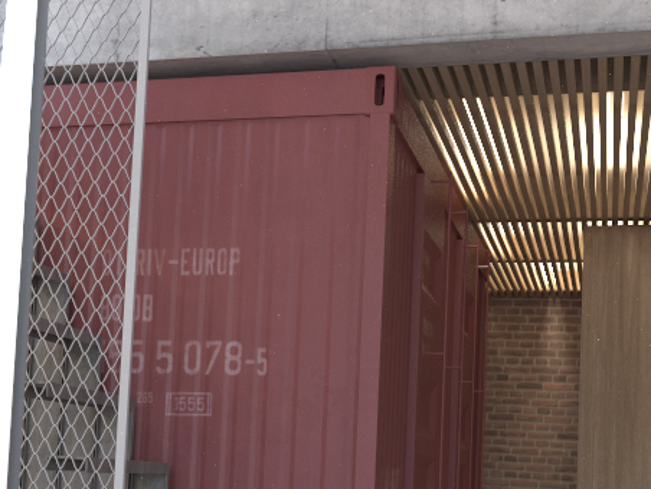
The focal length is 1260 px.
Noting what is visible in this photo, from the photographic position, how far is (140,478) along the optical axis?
5.77 m

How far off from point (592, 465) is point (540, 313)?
170 inches

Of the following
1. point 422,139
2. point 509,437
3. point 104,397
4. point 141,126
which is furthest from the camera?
point 509,437

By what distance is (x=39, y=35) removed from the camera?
203 centimetres

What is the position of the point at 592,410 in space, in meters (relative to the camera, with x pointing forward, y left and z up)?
(9.21, -1.88, -1.19)

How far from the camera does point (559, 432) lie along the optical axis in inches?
516

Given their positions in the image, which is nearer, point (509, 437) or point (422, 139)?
point (422, 139)

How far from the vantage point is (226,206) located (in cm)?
605

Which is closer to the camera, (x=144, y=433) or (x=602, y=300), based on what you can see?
(x=144, y=433)

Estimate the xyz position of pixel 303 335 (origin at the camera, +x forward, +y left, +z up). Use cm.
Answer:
(586, 10, -42)

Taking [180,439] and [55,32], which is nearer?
[180,439]

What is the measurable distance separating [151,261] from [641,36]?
7.88 ft

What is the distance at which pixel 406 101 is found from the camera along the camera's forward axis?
21.1 ft

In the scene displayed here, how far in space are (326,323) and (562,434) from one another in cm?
779

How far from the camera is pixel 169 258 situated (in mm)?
6062

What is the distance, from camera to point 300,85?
19.9 feet

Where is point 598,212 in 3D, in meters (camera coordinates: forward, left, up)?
(9.68, -1.98, 0.21)

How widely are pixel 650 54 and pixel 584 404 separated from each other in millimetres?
3840

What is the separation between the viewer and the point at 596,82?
21.5 ft

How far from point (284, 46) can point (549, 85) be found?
56.7 inches

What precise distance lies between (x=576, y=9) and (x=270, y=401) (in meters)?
2.17

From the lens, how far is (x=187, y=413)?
5900 mm

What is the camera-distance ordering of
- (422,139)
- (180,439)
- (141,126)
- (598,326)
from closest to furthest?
(141,126), (180,439), (422,139), (598,326)
